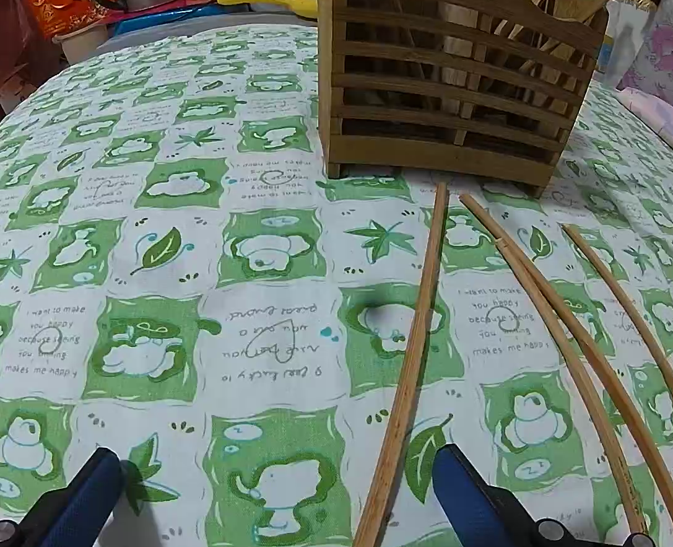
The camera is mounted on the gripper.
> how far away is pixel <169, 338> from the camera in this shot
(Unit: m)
The depth is 0.126 meters.
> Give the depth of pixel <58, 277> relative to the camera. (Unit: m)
Depth: 0.140 meters.
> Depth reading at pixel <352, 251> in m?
Somewhere near 0.164 meters.
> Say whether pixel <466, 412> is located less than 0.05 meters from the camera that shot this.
No.
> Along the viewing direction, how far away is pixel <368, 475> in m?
Roughly 0.103 meters.
